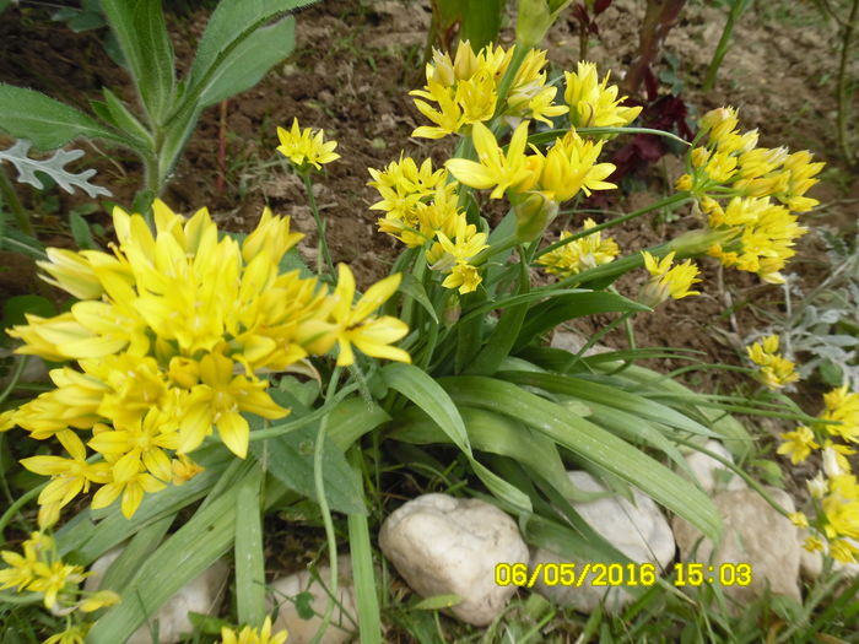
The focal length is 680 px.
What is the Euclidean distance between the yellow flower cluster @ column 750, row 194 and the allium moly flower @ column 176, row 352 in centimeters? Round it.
17 cm
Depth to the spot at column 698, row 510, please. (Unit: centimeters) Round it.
21 cm
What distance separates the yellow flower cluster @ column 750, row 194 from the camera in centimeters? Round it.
21 cm
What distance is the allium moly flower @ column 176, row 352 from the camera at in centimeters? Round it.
15 cm
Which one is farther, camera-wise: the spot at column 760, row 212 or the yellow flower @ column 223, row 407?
The spot at column 760, row 212
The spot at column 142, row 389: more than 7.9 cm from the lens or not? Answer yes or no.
Yes
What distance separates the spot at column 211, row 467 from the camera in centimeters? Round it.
23 cm
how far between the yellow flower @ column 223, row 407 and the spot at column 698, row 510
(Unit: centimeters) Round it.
15 cm
